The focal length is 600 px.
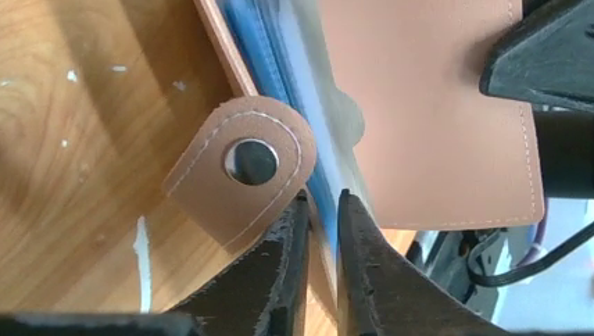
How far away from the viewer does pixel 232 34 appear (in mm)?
164

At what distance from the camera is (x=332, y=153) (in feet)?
0.560

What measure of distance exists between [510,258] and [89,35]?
374mm

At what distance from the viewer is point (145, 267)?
16.5 centimetres

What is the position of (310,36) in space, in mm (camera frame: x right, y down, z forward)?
(4, -39, 175)

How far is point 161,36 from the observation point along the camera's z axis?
0.550ft

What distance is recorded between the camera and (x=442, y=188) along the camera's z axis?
0.634 feet

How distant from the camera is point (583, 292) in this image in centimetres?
71.7

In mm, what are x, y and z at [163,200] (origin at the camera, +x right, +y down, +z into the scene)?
(-37, 9, 170)

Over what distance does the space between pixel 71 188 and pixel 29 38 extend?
0.118ft

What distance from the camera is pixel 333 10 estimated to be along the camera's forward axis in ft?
0.588

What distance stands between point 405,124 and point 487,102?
26 millimetres

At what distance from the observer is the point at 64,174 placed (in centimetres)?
14.4

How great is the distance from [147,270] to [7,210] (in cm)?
4.4

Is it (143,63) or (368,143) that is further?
(368,143)

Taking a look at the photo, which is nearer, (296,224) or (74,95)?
(296,224)

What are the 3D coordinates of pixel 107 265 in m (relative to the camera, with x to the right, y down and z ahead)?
(-0.047, 0.024, 0.155)

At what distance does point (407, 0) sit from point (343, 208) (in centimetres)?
7.3

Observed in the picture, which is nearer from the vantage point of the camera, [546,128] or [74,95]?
[74,95]

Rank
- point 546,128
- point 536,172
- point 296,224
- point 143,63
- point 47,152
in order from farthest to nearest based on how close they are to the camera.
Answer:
point 546,128 > point 536,172 > point 143,63 > point 47,152 > point 296,224

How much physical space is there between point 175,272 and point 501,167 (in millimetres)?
104

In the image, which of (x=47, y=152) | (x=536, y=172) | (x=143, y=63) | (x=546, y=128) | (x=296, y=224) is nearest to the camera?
(x=296, y=224)

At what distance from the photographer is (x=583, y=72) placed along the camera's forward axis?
17.2 centimetres
